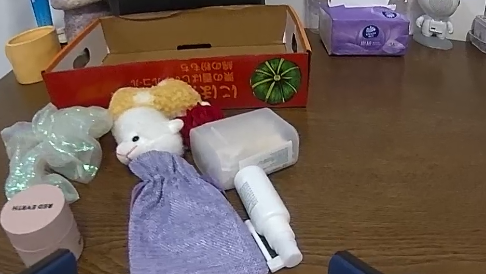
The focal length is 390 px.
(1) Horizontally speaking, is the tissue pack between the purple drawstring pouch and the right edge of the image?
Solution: yes
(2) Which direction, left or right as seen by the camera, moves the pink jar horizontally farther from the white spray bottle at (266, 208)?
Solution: left
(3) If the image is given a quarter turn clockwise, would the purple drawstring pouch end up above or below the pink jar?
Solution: below
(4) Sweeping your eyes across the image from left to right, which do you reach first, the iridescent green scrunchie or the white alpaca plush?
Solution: the iridescent green scrunchie
